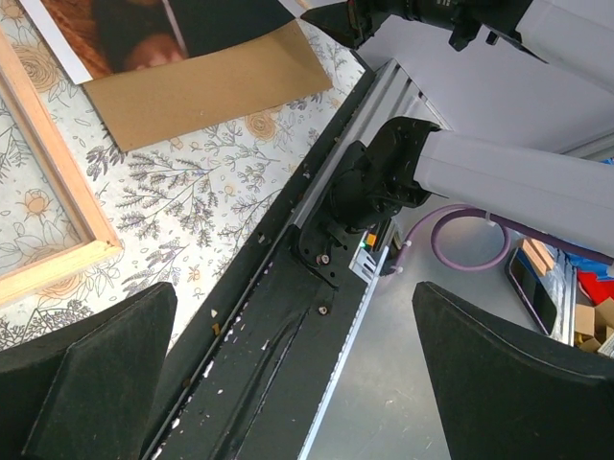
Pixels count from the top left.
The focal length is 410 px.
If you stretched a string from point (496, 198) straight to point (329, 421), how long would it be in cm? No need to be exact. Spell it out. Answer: twenty-six centimetres
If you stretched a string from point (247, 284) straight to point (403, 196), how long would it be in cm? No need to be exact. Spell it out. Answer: eighteen centimetres
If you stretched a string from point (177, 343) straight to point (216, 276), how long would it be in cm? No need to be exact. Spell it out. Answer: seven centimetres
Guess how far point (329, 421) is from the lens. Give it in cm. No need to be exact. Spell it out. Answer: forty centimetres
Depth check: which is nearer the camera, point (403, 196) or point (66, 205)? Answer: point (66, 205)
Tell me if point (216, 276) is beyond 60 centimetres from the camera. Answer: nope
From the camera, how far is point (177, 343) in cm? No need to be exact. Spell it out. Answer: thirty-four centimetres
